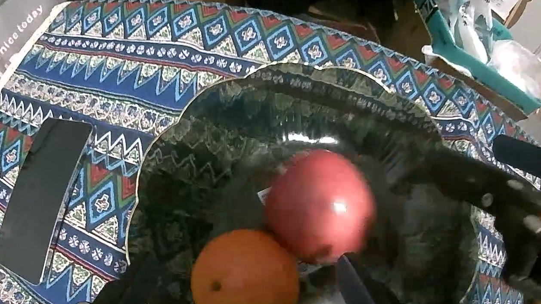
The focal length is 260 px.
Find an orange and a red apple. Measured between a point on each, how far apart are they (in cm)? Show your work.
Orange: at (244, 280), depth ≈ 13.5 cm
Red apple: at (320, 206), depth ≈ 13.8 cm
Offset across the image ≈ 5.7 cm
Depth offset = 13.8 - 13.5 = 0.3 cm
Total distance = sqrt(offset across the image^2 + depth offset^2) = sqrt(5.7^2 + 0.3^2) = 5.7 cm
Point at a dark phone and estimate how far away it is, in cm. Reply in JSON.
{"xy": [33, 215], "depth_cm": 18.2}
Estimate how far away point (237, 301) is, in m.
0.13
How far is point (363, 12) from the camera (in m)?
0.58
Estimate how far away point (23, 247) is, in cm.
17.0
